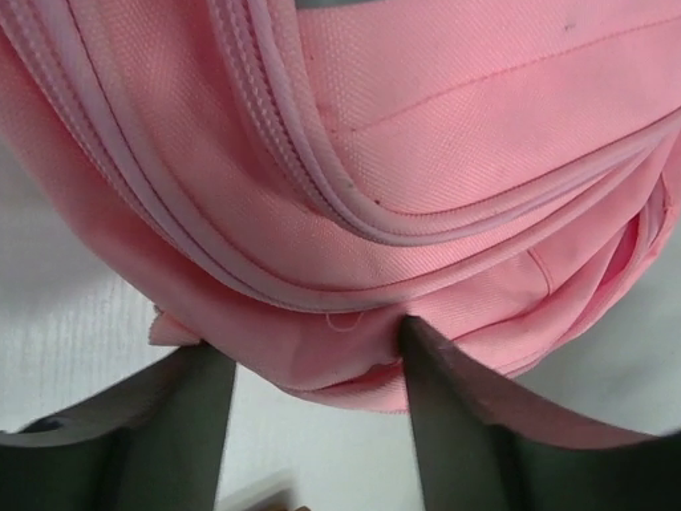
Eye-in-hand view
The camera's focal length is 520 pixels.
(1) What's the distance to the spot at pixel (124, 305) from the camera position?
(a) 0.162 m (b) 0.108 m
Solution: (a) 0.162 m
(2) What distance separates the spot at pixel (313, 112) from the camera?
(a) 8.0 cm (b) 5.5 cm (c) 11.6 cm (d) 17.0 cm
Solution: (a) 8.0 cm
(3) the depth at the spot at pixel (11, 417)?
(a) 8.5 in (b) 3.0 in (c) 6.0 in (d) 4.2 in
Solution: (c) 6.0 in
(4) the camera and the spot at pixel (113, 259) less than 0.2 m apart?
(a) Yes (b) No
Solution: (a) Yes
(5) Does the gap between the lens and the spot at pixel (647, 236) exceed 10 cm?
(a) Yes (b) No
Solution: (a) Yes
